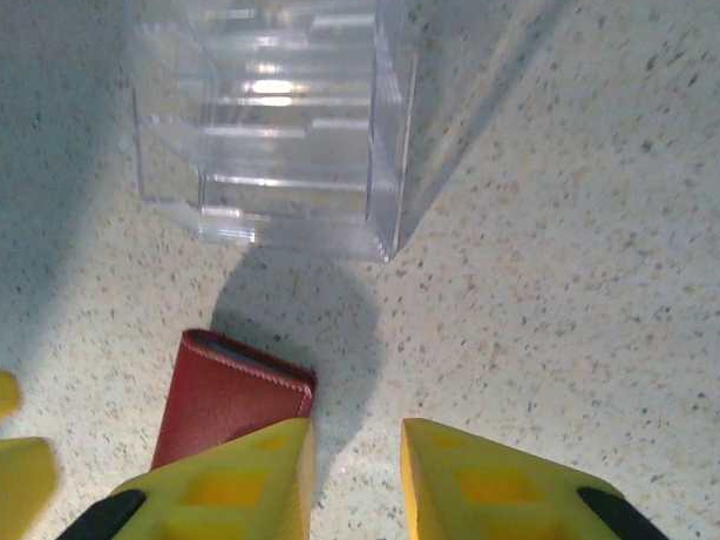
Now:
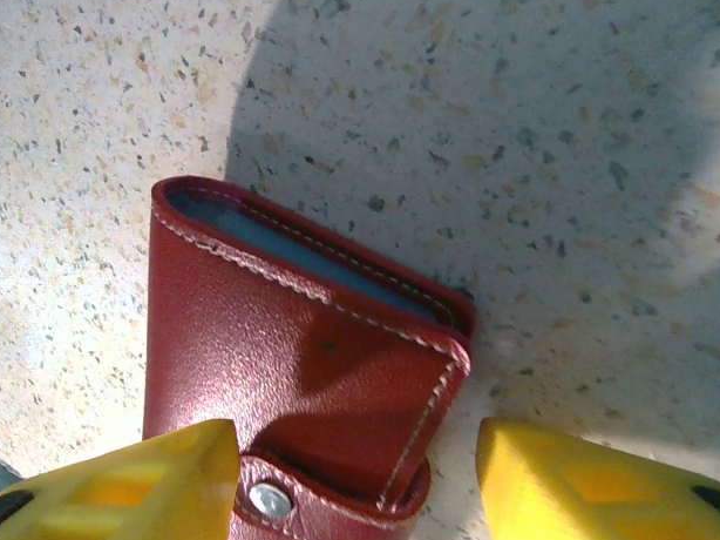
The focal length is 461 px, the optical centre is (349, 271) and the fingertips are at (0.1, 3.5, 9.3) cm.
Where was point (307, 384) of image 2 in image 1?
[250, 412]
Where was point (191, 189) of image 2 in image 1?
[196, 333]
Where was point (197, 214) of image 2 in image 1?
[200, 344]
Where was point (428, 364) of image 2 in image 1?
[296, 397]
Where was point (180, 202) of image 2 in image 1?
[192, 340]
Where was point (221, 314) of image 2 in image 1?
[212, 385]
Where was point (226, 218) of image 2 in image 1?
[213, 345]
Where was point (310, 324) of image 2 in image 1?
[251, 386]
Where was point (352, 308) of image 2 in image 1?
[268, 377]
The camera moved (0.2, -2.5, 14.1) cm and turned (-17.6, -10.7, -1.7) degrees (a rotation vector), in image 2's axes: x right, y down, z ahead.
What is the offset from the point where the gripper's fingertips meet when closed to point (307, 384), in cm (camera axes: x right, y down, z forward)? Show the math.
Same point in image 1: (250, 412)
Lens distortion: small
Corrected for the turn = (250, 412) rotated by (17.6, 10.7, 1.7) degrees = (339, 263)
Shift in y = 263 - 384 = -121 px
Pixels from centre = 263 - 271 = -8 px
Depth = (focal length × move down - pixels from centre × move ahead) / shift = (461 × (-2.5) - (-8) × 14.1) / (-121) = (-1152.5 - (-112.8)) / (-121) = -1039.7 / (-121) = 8.6 cm
Right of the camera = (x - centre x) × depth / focal length = (307 - 349) × 8.6 / 461 = -0.8 cm
Down from the camera = (y - centre y) × depth / focal length = (384 - 271) × 8.6 / 461 = 2.1 cm
From the fingertips = (right, down, depth) - fingertips = (-0.8, 2.1, 8.6) - (0.1, 3.5, 9.3) = (-0.9, -1.4, -0.7) cm
Between the fingers? maybe
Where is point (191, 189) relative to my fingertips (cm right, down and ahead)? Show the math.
Same point in image 1: (196, 333)
Lens distortion: small
Corrected for the turn = (196, 333) rotated by (17.6, 10.7, 1.7) degrees = (287, 187)
Shift in x = 287 - 191 = 96 px
Pixels from centre = 287 - 349 = -62 px
Depth = (focal length × move right - pixels from centre × move ahead) / shift = (461 × 0.2 - (-62) × 14.1) / 96 = (92.2 - (-874.2)) / 96 = 966.4 / 96 = 10.1 cm
Right of the camera = (x - centre x) × depth / focal length = (191 - 349) × 10.1 / 461 = -3.5 cm
Down from the camera = (y - centre y) × depth / focal length = (189 - 271) × 10.1 / 461 = -1.8 cm
From the fingertips = (right, down, depth) - fingertips = (-3.5, -1.8, 10.1) - (0.1, 3.5, 9.3) = (-3.6, -5.3, 0.8) cm
Between the fingers? no
